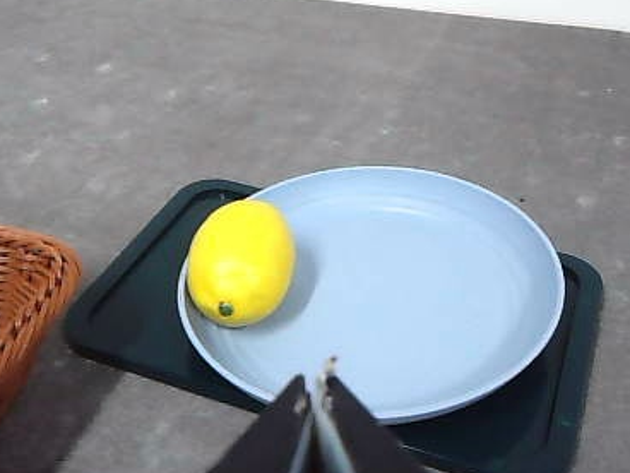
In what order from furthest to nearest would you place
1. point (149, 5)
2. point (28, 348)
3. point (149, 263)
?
point (149, 5) → point (149, 263) → point (28, 348)

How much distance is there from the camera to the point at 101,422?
0.371 metres

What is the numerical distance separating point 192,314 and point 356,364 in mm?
86

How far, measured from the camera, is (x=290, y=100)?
0.621 meters

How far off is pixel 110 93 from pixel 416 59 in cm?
26.1

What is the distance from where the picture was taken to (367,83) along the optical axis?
2.095ft

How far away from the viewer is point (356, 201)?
1.559 feet

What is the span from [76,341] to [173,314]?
5.2cm

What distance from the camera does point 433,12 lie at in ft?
2.456

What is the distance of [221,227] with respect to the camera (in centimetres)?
39.0

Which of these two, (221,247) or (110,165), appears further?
(110,165)

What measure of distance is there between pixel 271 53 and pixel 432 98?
160 millimetres

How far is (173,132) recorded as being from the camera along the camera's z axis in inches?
22.98

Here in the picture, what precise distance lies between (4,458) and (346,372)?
164 mm

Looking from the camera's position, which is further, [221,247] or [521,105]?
[521,105]

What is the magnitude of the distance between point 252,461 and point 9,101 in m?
0.599

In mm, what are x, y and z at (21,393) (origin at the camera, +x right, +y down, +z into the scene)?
(-146, 78, 385)

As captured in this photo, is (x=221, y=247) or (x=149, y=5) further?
(x=149, y=5)

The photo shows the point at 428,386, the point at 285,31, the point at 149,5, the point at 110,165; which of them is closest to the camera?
the point at 428,386

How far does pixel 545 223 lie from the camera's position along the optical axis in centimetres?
48.5

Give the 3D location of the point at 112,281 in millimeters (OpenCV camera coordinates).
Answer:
(-115, 26, 437)

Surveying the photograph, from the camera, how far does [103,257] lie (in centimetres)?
46.9

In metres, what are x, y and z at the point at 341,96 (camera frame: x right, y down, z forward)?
(0.021, -0.112, 0.621)
